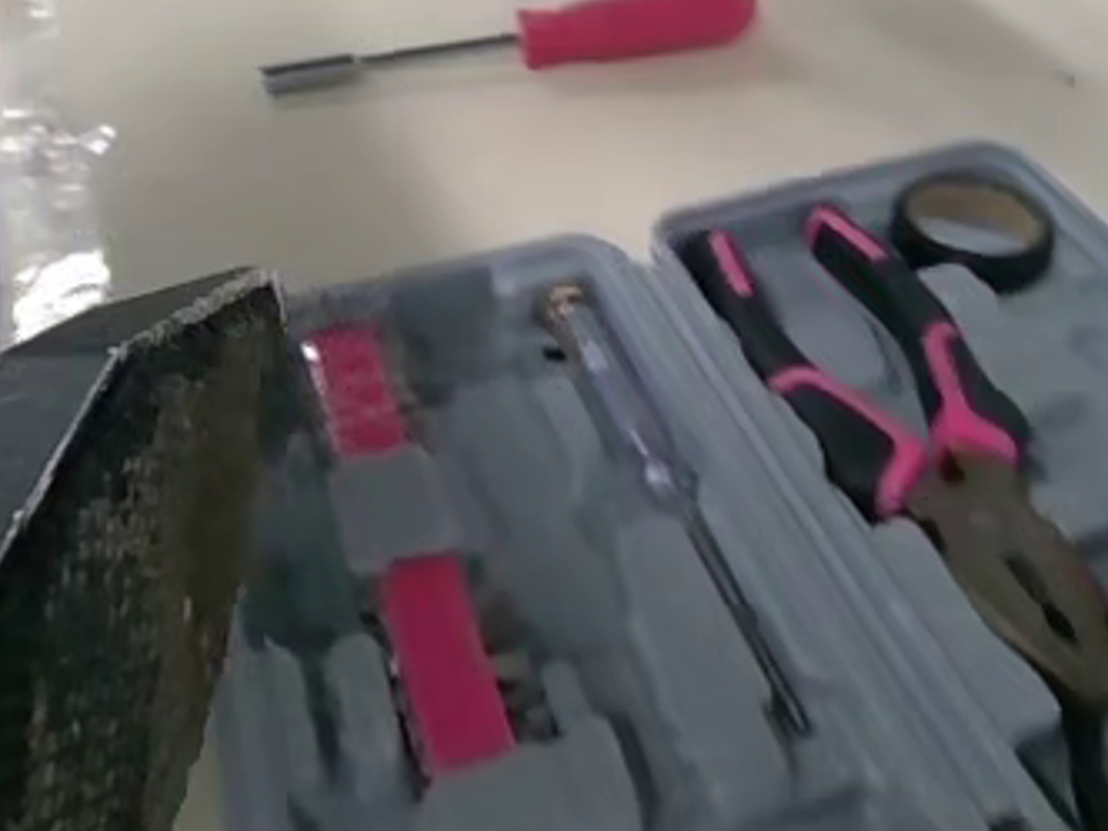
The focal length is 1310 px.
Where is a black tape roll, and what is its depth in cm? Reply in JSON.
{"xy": [966, 215], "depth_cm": 35.7}
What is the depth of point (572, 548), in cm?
27.5
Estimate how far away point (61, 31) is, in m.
0.48
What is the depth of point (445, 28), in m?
0.49
